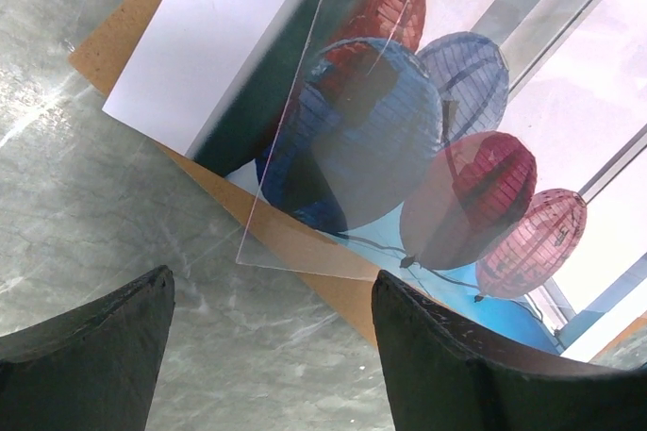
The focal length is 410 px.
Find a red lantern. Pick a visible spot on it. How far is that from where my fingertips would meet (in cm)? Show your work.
Where the fingertips would meet: pixel (272, 275), depth ≈ 14.9 cm
Red lantern: pixel (524, 260), depth ≈ 19.3 cm
Forward = object depth - fingertip depth = 19.3 - 14.9 = 4.4 cm
Right of the fingertips ≈ 11.8 cm
Down from the fingertips ≈ -0.2 cm
Straight-line distance = √(forward² + right² + down²) = √(4.4² + 11.8² + (-0.2)²) = 12.6 cm
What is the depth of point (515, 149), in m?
0.16
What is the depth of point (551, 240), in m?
0.19
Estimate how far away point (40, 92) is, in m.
0.11
